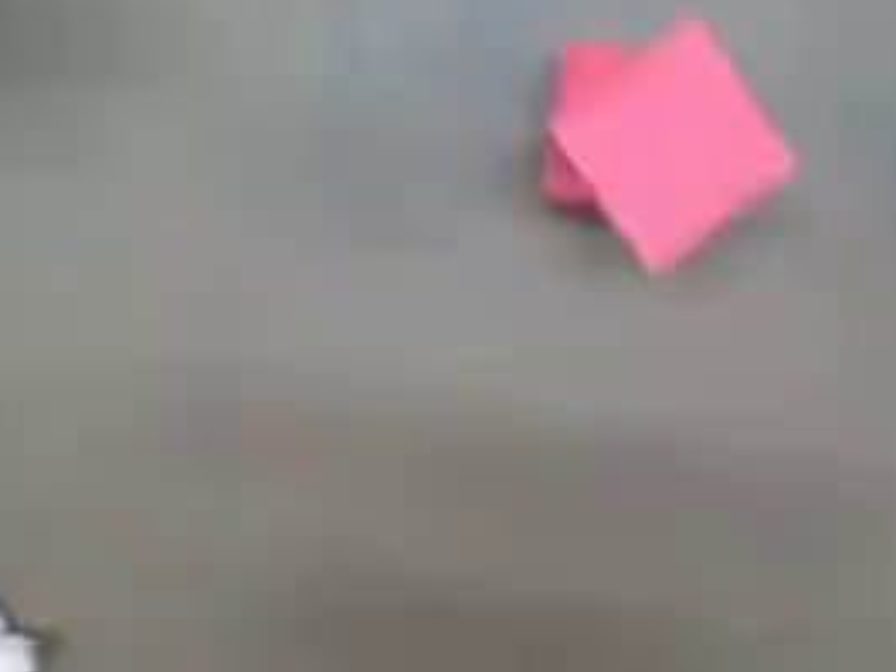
**What width must the gripper clear to close on the red block at (673, 147)? Measure in mm.**
The red block at (673, 147): about 62 mm.

**Work out how far the red block at (673, 147) is from the camera's viewpoint. Measure in mm.**
It's 440 mm away.

